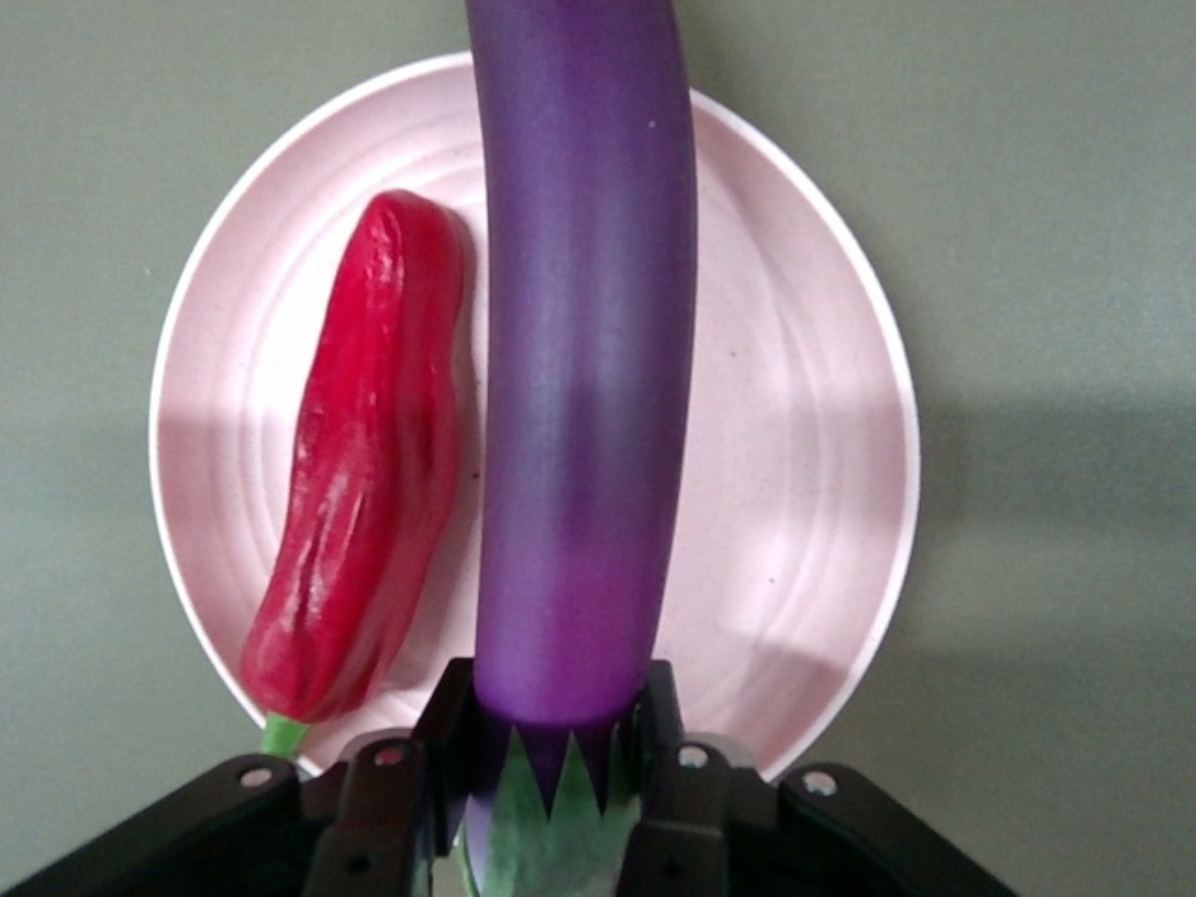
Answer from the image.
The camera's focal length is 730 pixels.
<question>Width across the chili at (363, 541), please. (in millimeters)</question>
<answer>39 mm</answer>
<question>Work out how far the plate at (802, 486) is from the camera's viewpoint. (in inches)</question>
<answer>6.9 in</answer>
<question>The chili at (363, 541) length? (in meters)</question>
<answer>0.133 m</answer>
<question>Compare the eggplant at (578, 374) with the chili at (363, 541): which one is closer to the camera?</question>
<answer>the eggplant</answer>
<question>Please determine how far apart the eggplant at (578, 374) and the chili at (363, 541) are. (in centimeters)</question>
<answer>7.7 cm</answer>
